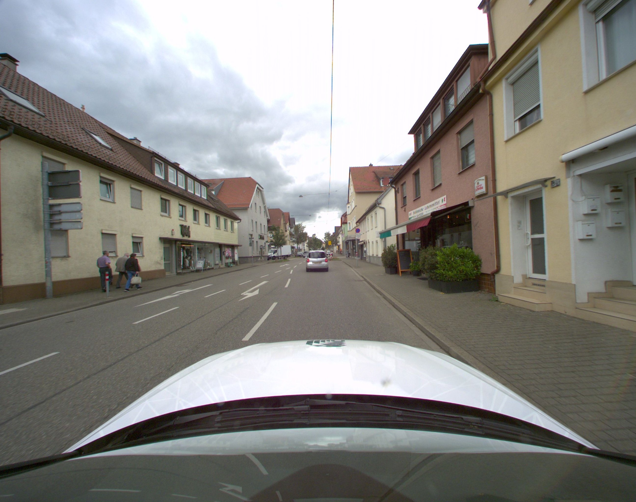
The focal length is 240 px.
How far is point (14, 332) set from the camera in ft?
17.3

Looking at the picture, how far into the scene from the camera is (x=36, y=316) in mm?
6521

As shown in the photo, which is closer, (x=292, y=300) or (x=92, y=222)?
(x=292, y=300)

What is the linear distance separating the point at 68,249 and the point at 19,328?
19.0 feet

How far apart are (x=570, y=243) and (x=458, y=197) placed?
4.10m

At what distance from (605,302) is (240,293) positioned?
9208 millimetres

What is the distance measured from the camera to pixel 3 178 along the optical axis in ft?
25.8

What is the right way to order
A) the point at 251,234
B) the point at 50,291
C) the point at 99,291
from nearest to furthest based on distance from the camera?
the point at 50,291 < the point at 99,291 < the point at 251,234

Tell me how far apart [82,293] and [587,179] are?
16.0 m

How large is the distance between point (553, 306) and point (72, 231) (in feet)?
53.1

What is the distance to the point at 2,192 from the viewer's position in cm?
792

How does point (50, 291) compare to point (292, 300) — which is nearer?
point (292, 300)

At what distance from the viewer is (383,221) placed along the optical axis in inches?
772

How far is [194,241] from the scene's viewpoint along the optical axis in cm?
1925

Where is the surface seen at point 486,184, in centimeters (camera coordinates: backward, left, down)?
(-671, -463, -182)

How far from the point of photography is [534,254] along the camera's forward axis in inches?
223

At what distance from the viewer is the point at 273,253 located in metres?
49.7

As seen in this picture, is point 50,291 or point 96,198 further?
point 96,198

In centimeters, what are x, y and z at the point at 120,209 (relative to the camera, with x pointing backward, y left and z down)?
(-1257, 1065, -211)

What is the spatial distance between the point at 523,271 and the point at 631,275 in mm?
1668

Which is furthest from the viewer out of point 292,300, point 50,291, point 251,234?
point 251,234

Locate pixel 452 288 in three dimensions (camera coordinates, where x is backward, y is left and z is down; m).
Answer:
(-7.19, -3.94, 1.17)

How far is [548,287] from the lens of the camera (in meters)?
4.89
